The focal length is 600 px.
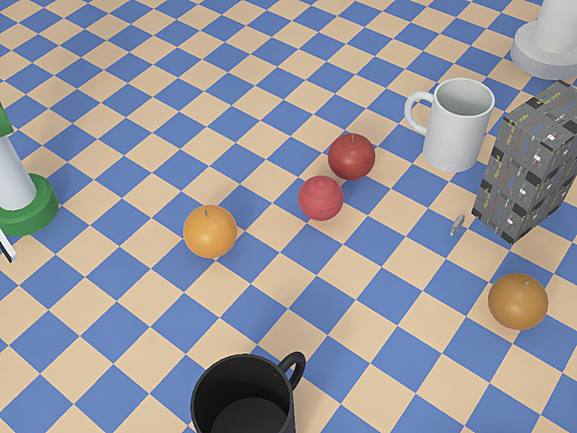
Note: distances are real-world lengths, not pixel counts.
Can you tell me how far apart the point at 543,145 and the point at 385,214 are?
218mm

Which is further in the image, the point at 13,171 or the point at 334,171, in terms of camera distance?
the point at 334,171

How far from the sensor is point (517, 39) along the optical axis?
922 mm

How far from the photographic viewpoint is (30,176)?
0.780 meters

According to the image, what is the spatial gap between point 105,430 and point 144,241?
0.235 metres

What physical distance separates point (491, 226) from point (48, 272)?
0.544 metres

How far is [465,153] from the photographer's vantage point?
780 millimetres

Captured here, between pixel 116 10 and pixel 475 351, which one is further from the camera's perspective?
pixel 116 10

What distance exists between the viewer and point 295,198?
0.788m

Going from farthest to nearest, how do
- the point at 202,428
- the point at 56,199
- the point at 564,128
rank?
1. the point at 56,199
2. the point at 564,128
3. the point at 202,428

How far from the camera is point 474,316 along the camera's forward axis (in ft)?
2.215

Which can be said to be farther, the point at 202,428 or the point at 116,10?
the point at 116,10

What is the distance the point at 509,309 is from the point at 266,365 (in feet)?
0.873

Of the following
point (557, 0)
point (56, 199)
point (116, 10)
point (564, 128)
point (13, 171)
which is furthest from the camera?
point (116, 10)

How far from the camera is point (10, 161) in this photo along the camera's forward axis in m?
0.699

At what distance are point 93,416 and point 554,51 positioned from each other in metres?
0.796

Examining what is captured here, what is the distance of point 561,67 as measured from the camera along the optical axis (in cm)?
88.8

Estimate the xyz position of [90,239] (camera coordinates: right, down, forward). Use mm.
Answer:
(-249, 29, 758)

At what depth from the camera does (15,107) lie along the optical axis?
0.915 m

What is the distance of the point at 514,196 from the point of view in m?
0.682

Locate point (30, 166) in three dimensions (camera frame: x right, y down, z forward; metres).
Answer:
(-0.359, -0.070, 0.839)

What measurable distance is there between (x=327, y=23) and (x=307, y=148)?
0.293m

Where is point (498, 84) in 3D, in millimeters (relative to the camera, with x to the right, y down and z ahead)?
(317, -200, 912)
